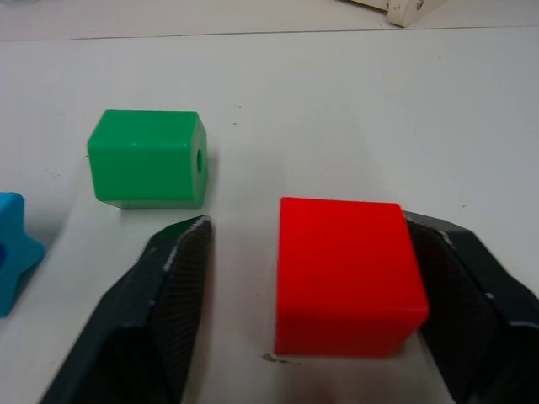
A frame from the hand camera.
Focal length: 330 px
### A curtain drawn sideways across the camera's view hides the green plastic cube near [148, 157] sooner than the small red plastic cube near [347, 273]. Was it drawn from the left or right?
left

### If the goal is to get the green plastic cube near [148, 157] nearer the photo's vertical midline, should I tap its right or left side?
left

